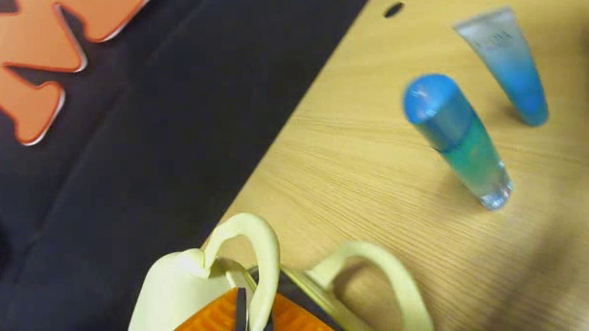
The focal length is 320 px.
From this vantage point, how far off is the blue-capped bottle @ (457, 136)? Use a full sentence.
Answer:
Looking through the camera, the blue-capped bottle @ (457, 136) is about 0.166 metres away.
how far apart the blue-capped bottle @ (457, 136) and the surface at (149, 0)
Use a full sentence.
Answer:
The distance of the blue-capped bottle @ (457, 136) from the surface at (149, 0) is about 0.580 metres.
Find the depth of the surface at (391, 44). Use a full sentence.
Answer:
Seen from the camera, the surface at (391, 44) lies at a depth of 0.515 metres.
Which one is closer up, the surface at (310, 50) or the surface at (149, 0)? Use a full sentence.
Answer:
Checking the surface at (310, 50) against the surface at (149, 0), the one with less depth is the surface at (149, 0).
